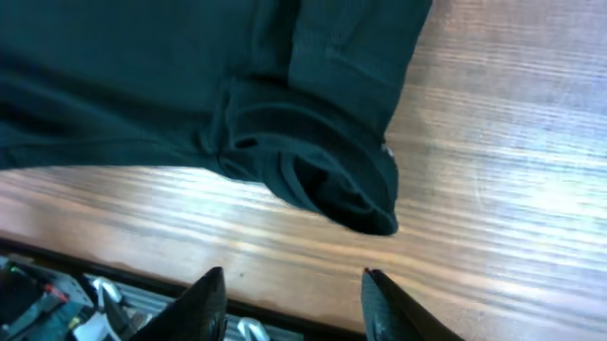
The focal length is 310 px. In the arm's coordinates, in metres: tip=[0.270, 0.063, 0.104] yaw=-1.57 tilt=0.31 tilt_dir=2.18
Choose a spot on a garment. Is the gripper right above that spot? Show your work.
Garment: at (243, 88)
Spot straight below the gripper: (335, 169)
Gap right in the image: about -0.058 m
Gap up in the image: about 0.024 m
Image right, in the arm's axes = (cos(yaw), sin(yaw)) = (cos(-1.57), sin(-1.57)) = (0.001, -1.000)
Image up, in the arm's axes = (-sin(yaw), cos(yaw)) = (1.000, 0.001)
Move = gap right * image right + gap up * image up = -0.058 * (0.001, -1.000) + 0.024 * (1.000, 0.001) = (0.024, 0.058) m
New position = tip + move = (0.270, 0.063) + (0.024, 0.058) = (0.294, 0.121) m
Length of the move = sqrt(0.024^2 + 0.058^2) = 0.063 m
Lined up (within 0.02 m)? 0.063 >= 0.02, so no
